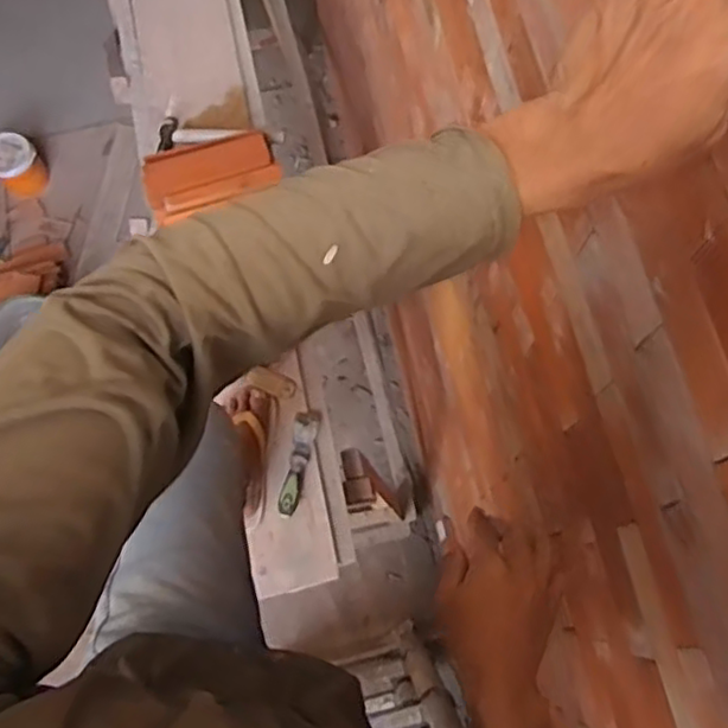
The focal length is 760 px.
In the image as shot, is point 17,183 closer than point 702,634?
No

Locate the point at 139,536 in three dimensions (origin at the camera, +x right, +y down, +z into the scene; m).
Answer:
(-0.218, 0.167, 0.740)

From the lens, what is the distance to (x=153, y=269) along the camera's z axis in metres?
0.366

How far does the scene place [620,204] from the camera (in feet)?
1.931

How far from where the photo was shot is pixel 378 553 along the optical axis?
7.163 feet

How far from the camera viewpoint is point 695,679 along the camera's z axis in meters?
0.650

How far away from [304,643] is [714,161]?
6.662 ft

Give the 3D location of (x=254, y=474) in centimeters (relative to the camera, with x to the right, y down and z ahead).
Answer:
(-18.9, 19.1, 131.4)

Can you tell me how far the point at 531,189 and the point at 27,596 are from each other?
28.6 centimetres

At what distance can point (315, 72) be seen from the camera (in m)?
2.705

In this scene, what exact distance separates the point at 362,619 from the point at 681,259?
188.3 cm

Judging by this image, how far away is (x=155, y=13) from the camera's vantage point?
1.684 metres

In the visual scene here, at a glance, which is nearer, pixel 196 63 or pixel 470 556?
pixel 470 556

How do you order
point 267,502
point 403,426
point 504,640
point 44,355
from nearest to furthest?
point 44,355, point 504,640, point 267,502, point 403,426

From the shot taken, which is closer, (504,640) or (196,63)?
(504,640)

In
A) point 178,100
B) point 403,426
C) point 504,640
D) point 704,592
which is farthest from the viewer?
point 403,426

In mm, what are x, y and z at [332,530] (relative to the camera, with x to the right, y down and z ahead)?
(-55, 289, 1324)

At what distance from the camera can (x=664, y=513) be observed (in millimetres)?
635

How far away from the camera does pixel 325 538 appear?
4.347ft

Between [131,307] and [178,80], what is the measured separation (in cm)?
142.7

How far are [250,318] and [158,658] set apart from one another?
1.175ft

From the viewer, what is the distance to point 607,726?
0.914m

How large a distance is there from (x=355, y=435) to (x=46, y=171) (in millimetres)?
1432
